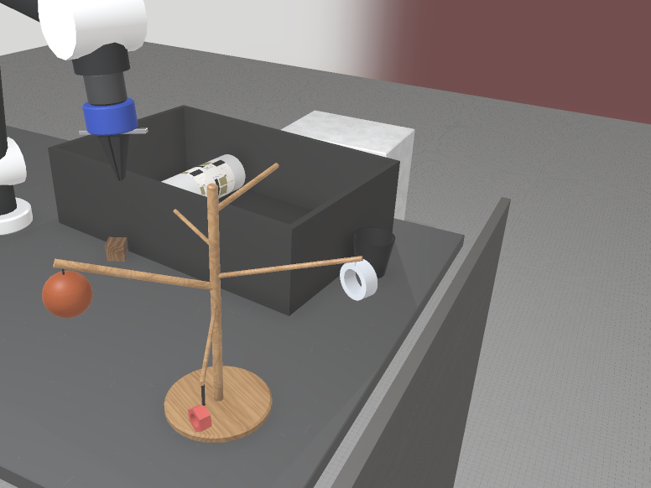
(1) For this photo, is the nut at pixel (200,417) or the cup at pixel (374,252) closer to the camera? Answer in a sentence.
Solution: Of the nut at pixel (200,417) and the cup at pixel (374,252), nearest the camera position is the nut.
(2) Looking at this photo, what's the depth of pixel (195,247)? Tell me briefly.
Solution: The camera depth at pixel (195,247) is 124 cm.
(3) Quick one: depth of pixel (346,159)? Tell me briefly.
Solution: The camera is separated from pixel (346,159) by 145 cm.
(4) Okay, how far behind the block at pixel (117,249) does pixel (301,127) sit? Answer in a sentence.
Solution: Pixel (301,127) sits deeper in the scene than the block at pixel (117,249), by 147 cm.
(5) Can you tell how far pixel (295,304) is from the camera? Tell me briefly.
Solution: The camera depth at pixel (295,304) is 118 cm.
